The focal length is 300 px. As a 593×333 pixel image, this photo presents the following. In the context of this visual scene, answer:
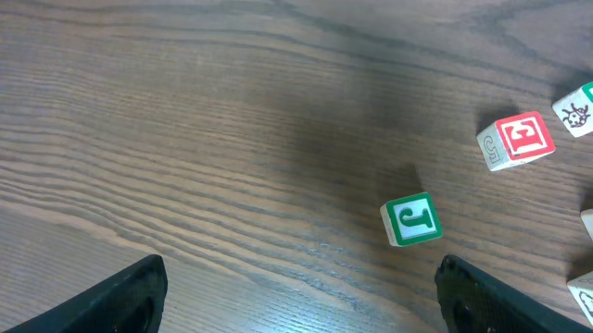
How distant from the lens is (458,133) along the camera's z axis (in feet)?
0.770

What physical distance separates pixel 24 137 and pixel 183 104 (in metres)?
0.164

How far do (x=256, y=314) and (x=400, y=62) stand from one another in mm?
234

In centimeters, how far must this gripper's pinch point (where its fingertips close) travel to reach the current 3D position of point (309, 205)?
14.2

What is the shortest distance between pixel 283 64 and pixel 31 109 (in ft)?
0.832

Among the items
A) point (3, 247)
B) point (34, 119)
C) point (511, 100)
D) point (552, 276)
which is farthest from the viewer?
point (34, 119)

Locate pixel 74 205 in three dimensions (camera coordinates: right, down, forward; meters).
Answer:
(-0.198, 0.034, 0.264)

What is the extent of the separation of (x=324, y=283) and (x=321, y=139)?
4.42 inches

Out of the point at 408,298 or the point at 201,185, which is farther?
the point at 201,185

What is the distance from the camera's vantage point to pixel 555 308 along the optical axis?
0.654ft

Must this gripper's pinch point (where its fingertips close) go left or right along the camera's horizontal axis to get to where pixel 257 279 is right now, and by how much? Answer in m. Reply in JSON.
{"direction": "left", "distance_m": 0.031}

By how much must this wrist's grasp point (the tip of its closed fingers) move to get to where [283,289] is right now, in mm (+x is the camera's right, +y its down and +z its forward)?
(-11, 59, 130)

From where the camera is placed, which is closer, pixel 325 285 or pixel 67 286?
pixel 325 285

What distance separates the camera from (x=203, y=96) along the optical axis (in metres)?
0.272

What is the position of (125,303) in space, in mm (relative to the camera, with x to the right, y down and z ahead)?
(-45, 36, 77)

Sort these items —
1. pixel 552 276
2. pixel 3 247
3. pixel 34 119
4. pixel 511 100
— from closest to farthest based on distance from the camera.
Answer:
pixel 552 276, pixel 511 100, pixel 3 247, pixel 34 119

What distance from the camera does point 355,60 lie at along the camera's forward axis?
260 mm

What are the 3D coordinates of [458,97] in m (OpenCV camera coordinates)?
(0.129, -0.056, 0.241)

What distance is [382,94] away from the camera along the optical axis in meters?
0.250

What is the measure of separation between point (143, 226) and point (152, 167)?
50 mm

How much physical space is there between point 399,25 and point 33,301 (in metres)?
0.390

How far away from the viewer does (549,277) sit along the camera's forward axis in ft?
0.670

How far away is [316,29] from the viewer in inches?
10.73

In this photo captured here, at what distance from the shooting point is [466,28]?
0.254 metres

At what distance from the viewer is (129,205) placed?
0.257 meters

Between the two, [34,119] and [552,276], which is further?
[34,119]

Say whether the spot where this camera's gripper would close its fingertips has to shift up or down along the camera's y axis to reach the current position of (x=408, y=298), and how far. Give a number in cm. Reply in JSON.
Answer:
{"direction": "down", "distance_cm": 6.0}
